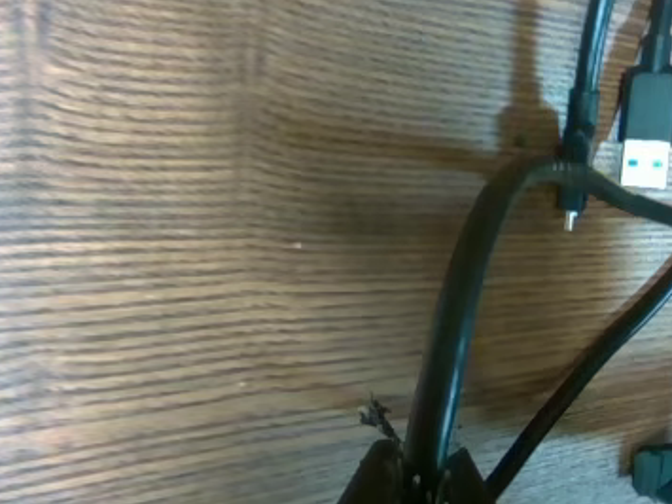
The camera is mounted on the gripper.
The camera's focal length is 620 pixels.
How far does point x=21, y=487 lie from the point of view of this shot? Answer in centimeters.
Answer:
12.7
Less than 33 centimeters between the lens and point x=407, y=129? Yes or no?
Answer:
Yes
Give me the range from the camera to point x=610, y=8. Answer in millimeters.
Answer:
147
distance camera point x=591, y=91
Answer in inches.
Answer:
5.9
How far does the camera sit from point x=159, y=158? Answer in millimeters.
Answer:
120
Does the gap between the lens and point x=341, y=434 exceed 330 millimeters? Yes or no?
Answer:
No
